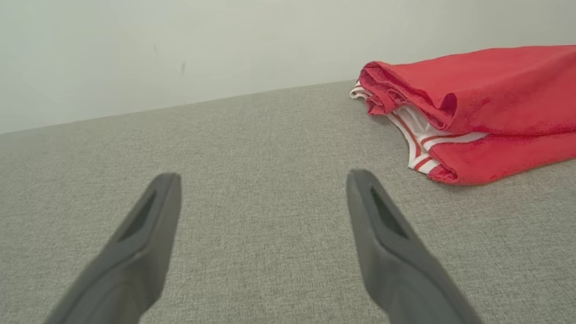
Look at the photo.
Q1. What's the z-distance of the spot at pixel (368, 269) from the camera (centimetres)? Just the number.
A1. 9.0

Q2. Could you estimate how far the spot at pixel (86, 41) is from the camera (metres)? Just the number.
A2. 0.600

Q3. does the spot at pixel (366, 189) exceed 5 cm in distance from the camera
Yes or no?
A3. Yes.

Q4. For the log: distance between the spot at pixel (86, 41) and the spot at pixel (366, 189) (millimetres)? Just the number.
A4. 616

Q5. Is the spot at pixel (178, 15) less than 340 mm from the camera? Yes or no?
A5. No.

